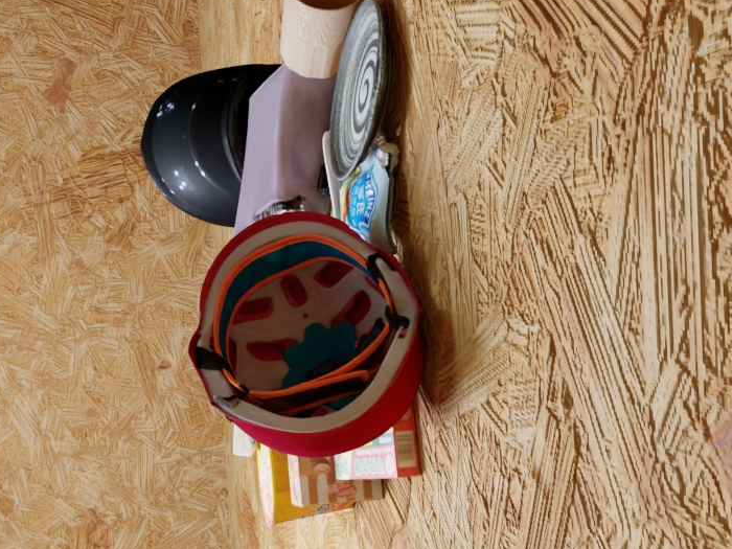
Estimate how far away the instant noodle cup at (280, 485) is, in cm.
122.4
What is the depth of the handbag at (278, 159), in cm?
113.8
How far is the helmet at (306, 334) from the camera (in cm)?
89.4
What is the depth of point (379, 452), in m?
0.967
